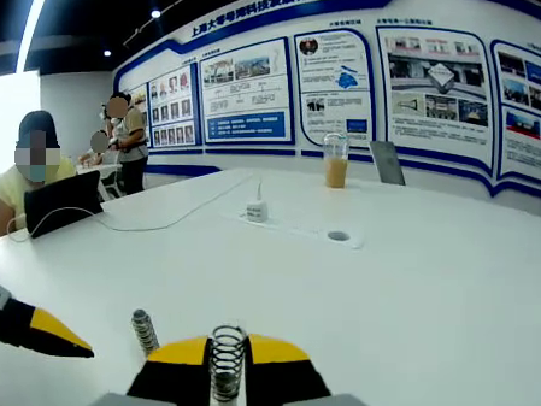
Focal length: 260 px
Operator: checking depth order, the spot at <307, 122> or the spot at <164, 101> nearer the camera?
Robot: The spot at <307, 122>
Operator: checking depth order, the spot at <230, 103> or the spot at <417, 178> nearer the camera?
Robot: The spot at <417, 178>
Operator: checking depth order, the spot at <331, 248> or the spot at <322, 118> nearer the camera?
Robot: The spot at <331, 248>
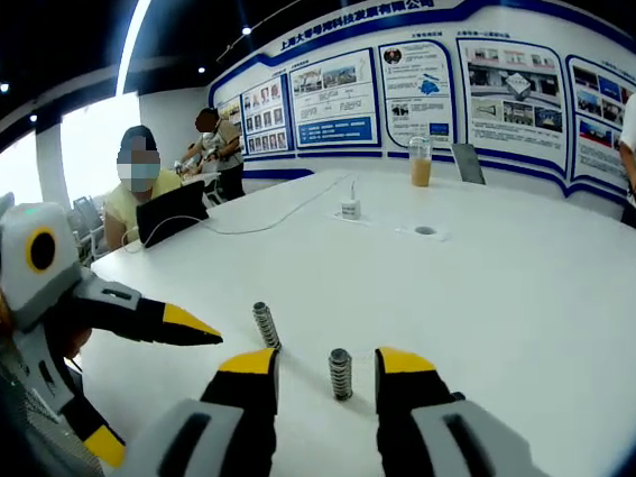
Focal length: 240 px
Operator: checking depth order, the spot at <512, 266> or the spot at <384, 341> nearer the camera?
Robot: The spot at <384, 341>
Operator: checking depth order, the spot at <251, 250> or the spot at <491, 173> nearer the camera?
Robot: The spot at <251, 250>
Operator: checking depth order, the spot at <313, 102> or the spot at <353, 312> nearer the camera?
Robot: The spot at <353, 312>
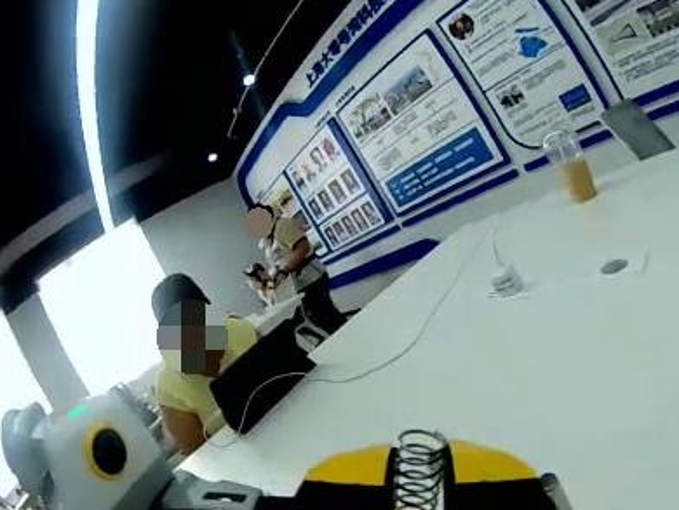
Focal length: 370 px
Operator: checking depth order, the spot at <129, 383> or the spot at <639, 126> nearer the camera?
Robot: The spot at <639, 126>
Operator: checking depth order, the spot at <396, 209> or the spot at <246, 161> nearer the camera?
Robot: The spot at <396, 209>
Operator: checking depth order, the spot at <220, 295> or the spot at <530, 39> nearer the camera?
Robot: The spot at <530, 39>
